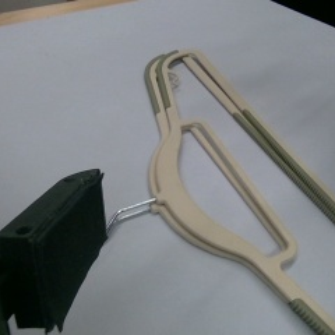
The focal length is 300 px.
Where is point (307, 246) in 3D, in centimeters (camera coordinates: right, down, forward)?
(10.0, 5.6, 20.8)

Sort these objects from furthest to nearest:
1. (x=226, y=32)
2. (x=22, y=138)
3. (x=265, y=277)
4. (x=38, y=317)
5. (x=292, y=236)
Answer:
(x=226, y=32), (x=22, y=138), (x=292, y=236), (x=265, y=277), (x=38, y=317)

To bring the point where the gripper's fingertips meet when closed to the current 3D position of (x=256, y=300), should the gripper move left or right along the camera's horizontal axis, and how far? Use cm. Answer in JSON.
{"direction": "right", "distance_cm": 3.4}

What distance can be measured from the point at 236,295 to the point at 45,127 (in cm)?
21.3

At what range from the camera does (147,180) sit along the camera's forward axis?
0.244 meters

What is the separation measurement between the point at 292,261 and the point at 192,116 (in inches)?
6.59

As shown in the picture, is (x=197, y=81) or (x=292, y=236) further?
(x=197, y=81)

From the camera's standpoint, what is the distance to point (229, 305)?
179mm

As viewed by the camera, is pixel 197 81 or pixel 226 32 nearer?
pixel 197 81

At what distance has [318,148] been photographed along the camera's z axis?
0.279 m

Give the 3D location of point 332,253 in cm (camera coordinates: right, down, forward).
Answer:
(11.7, 6.1, 20.4)

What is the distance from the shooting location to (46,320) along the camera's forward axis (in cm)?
6.7

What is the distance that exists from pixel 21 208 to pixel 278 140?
0.225 m

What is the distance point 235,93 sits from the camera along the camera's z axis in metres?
0.334

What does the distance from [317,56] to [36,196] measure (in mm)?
405

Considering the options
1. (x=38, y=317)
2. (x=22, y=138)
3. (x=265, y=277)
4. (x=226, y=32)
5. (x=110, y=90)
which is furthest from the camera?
(x=226, y=32)

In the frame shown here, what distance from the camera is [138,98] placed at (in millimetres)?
320

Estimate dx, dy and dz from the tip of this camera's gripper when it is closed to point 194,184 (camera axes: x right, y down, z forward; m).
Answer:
(0.002, 0.006, 0.131)

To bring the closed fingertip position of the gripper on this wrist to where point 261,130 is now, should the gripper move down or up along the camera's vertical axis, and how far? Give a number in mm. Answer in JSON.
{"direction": "up", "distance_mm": 44}

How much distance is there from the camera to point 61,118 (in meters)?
0.293

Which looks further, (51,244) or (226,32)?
(226,32)

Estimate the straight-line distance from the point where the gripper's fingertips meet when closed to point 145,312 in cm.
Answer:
10.4

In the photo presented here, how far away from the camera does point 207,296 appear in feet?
0.599

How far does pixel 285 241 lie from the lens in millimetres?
208

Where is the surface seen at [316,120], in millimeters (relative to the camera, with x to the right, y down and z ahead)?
(159, -50, 310)

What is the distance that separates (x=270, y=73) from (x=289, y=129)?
0.112 m

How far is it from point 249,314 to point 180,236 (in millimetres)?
66
